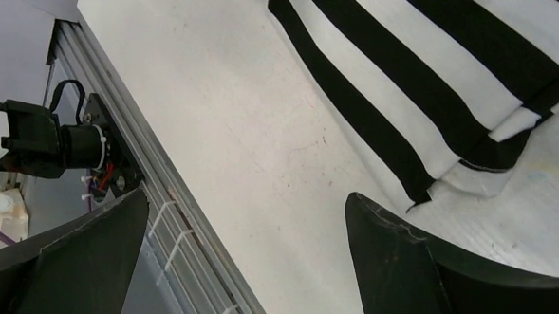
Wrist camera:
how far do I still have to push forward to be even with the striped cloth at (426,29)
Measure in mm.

The striped cloth at (426,29): 109 mm.

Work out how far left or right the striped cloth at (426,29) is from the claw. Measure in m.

Best guess: 0.100 m right.

